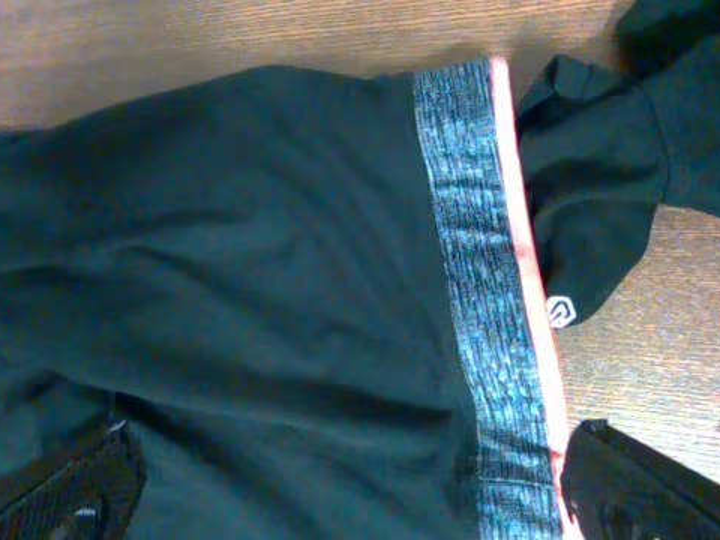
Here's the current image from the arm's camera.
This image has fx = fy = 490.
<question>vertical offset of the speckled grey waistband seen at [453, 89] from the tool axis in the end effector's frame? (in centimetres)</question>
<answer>5.3 centimetres up</answer>
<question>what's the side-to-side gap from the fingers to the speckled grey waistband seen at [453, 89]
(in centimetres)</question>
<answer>4.8 centimetres right</answer>
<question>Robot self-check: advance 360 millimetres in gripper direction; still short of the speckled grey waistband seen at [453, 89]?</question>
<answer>no</answer>
